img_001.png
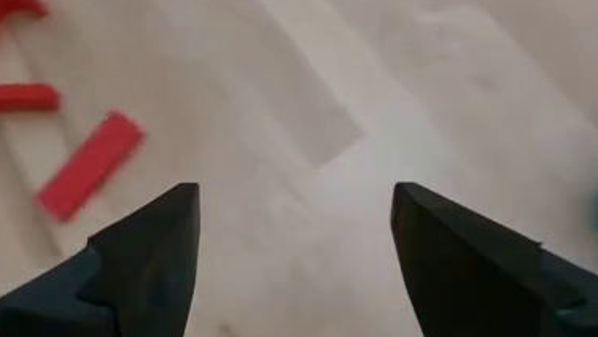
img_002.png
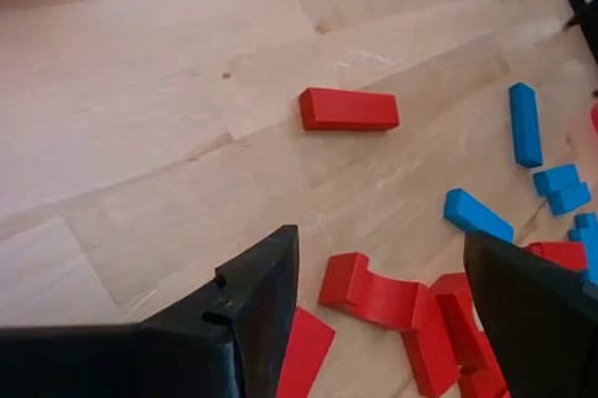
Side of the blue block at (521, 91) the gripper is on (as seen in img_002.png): left
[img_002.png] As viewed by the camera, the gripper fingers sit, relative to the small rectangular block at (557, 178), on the left.
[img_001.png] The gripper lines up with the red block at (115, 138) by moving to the left.
